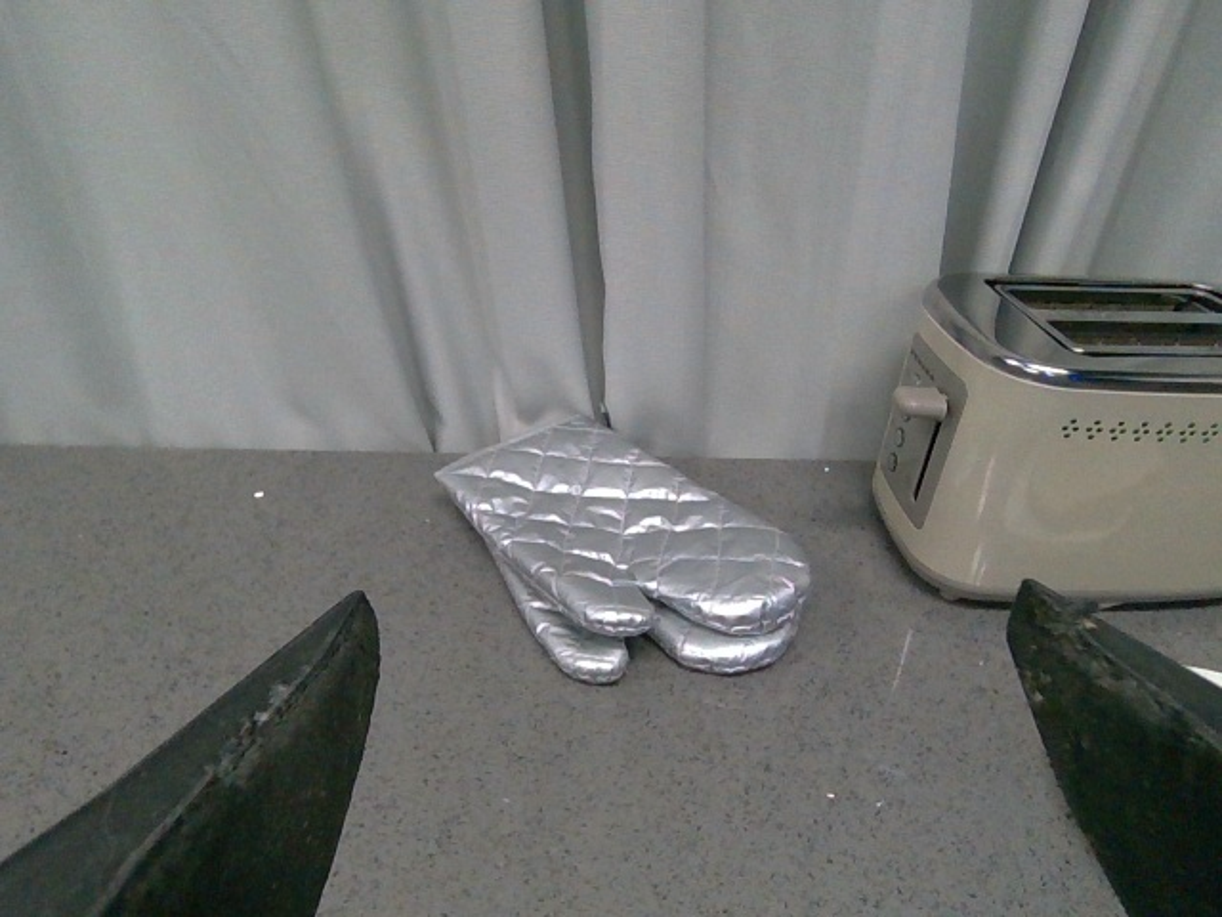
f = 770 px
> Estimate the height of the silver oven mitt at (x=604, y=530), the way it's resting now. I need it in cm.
About 4.9 cm.
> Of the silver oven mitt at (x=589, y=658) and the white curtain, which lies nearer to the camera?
The silver oven mitt.
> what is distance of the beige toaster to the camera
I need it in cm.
About 43.8 cm.
